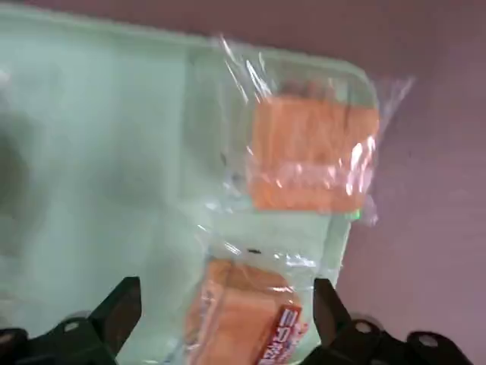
What up/down adjustment of the end effector, in its own frame, centers it on the green tray at (x=99, y=174) (inches)? Reply in plain English. Looks like 2.0 in up.
Quick one: fingertip distance to the bread pack at (x=250, y=319) (inches)? Reply in plain English. 3.6 in in a straight line.
Should the end effector go left or right so it's aligned with the green tray at (x=99, y=174)? Reply in plain English. That's left.
Determine if the end effector, advanced 3 in along its pointing direction, would still be short of the green tray at (x=99, y=174). Write 1 for yes and 0 for no. 0
